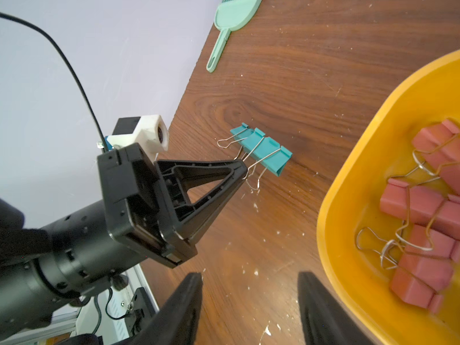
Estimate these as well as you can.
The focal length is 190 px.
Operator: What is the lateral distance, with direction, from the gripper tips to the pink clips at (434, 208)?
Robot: Right by 144 mm.
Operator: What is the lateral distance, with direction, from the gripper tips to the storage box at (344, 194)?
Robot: Right by 78 mm.
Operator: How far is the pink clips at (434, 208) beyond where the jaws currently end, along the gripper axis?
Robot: 56 mm.
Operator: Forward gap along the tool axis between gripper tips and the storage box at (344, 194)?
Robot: 63 mm.
